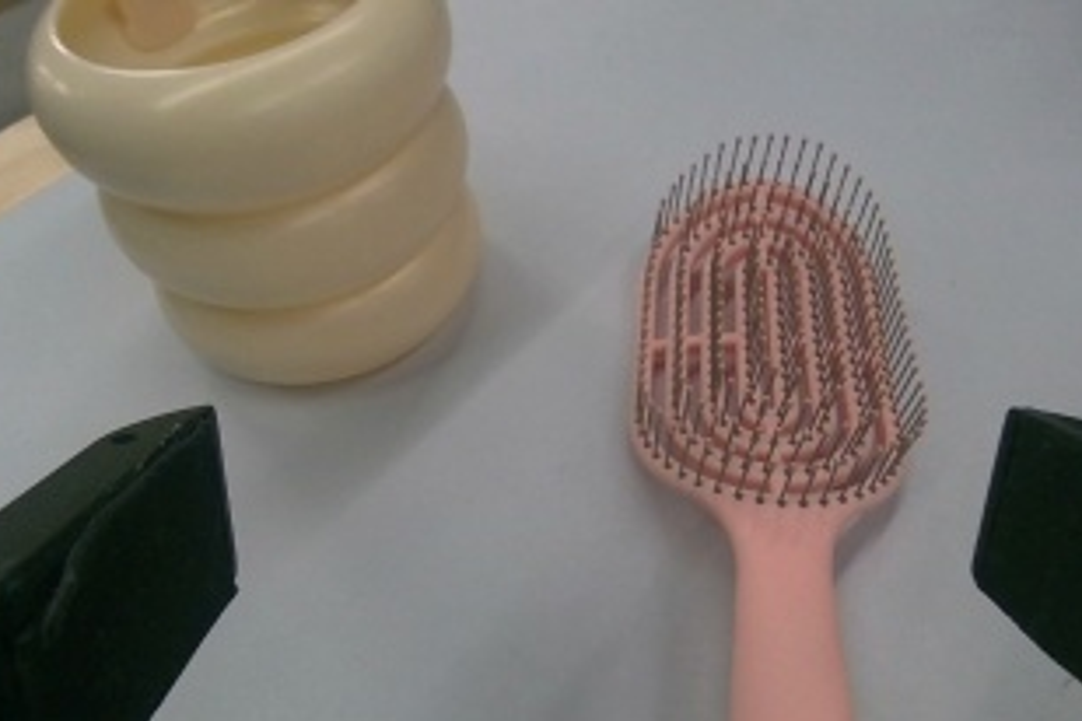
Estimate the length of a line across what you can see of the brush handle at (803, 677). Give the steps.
Real size ~ 2.2 cm
Edges: (733, 677), (845, 677)
Apparent size = 845 - 733 = 112 px
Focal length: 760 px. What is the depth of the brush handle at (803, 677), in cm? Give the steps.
Depth = focal length * real size / apparent size = 760 * 2.2 / 112 = 14.9 cm
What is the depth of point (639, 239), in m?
0.260
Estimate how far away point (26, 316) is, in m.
0.266
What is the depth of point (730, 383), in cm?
20.6
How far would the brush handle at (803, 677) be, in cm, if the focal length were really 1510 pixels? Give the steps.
Depth = focal length * real size / apparent size = 1510 * 2.2 / 112 = 29.7 cm
